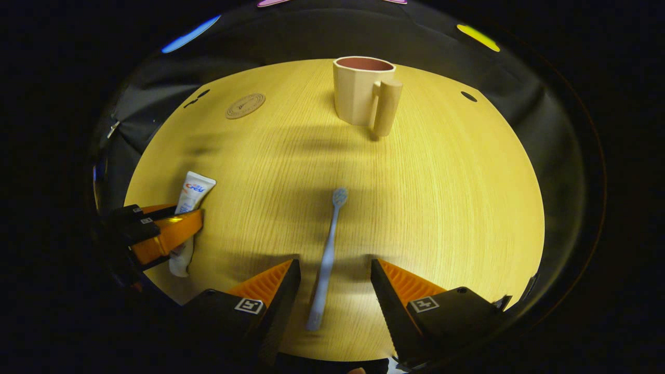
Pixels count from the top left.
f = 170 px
The toothbrush at (327, 259) and the cup at (361, 91): distance? Tell me briefly.
Answer: That's roughly 8.1 in.
The surface at (282, 238) and the surface at (245, 253): distance? Tell me briefly.
Answer: That's roughly 2.0 in.
The surface at (268, 205) and the surface at (296, 260): distance? Tell me briefly.
Answer: That's roughly 3.0 in.
The surface at (229, 275) and the surface at (320, 128): distance? Tell me briefly.
Answer: That's roughly 9.6 in.
From the viewpoint of this shot, is the toothbrush at (327, 259) under 4 in away? Reply YES or NO.
Answer: NO
